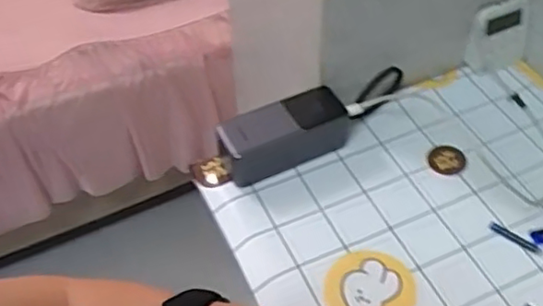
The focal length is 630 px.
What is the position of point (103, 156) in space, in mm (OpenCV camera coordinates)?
(-318, 6, 1207)

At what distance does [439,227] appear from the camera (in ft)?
1.974

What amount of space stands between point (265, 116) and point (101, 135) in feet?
2.030

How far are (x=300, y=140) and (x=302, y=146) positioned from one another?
10 millimetres

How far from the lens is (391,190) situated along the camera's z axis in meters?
0.632

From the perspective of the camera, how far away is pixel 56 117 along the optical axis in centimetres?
109.5

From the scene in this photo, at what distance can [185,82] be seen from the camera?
116.8 cm

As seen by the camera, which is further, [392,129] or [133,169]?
[133,169]

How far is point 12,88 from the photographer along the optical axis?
1.100 meters

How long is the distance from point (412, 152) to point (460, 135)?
61 millimetres

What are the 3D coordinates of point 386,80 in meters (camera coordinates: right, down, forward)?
(0.124, -0.078, 0.677)

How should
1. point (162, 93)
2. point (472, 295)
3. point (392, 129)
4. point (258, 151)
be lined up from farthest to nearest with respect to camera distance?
1. point (162, 93)
2. point (392, 129)
3. point (258, 151)
4. point (472, 295)

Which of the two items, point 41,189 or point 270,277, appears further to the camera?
point 41,189

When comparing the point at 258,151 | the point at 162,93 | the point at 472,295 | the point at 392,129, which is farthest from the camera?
the point at 162,93

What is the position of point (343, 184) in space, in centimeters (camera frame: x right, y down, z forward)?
(7.2, 3.2, 63.6)

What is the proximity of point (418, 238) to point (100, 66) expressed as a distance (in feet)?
2.395

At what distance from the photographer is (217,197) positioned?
0.638m

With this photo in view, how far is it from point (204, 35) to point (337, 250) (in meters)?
0.701

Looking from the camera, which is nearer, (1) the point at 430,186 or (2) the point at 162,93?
(1) the point at 430,186

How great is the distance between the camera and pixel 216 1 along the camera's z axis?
1221 mm

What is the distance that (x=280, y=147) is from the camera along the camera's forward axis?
24.65 inches

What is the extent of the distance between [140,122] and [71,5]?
280 mm

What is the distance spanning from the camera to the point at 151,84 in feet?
3.758
